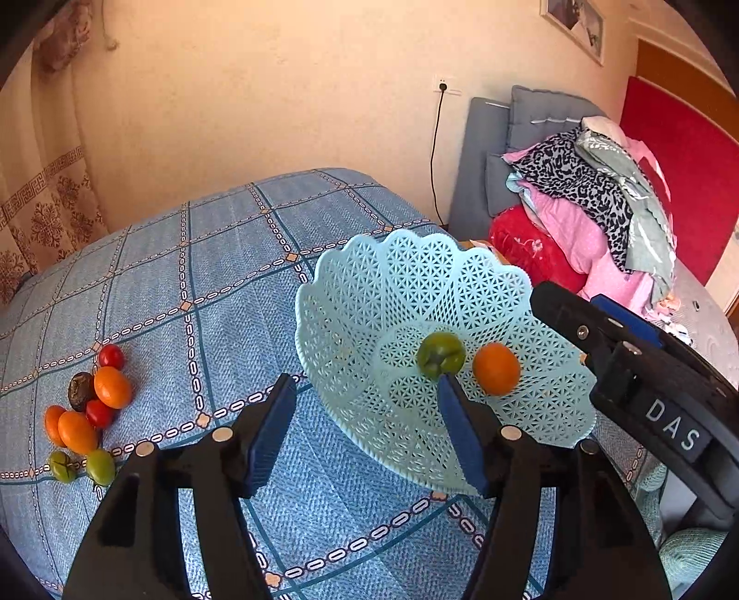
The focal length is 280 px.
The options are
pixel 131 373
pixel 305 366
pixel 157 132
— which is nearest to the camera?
pixel 305 366

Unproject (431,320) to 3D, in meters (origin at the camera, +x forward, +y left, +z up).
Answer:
(0.251, -0.058, -0.014)

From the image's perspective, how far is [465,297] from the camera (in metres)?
0.250

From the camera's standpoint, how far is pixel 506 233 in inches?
48.10

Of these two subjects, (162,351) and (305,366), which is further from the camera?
(162,351)

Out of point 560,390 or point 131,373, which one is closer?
point 560,390

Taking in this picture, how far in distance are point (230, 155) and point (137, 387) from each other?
0.972 metres

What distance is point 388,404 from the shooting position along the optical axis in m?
0.189

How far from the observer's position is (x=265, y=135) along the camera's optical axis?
873mm

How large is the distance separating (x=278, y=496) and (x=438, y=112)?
1459 mm

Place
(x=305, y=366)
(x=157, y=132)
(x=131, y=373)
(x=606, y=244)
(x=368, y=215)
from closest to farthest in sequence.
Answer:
(x=305, y=366), (x=131, y=373), (x=368, y=215), (x=157, y=132), (x=606, y=244)

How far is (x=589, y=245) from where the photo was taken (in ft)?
2.797

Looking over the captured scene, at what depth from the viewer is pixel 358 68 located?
32.39 inches

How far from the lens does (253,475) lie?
6.2 cm

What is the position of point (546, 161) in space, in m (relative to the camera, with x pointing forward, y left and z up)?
(1.039, -0.867, 0.692)

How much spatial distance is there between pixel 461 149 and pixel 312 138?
2.637 feet

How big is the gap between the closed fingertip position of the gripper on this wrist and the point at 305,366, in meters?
0.041

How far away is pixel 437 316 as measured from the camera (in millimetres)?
253

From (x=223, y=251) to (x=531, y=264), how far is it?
1234 millimetres

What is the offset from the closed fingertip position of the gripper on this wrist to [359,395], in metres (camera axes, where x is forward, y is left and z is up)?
(0.052, 0.004, -0.025)

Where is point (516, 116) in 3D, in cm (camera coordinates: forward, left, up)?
(103.0, -73.7, 92.9)

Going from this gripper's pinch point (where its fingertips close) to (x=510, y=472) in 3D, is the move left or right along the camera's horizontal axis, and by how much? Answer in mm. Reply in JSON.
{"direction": "right", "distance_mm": 37}

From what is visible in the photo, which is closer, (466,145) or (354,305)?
(354,305)

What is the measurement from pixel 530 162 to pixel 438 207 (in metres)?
0.591

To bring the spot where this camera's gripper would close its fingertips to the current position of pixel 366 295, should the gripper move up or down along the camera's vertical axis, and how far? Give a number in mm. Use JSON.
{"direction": "up", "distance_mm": 42}

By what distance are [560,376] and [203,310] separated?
0.319 meters

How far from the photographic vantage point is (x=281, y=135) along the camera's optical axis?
2.969 ft
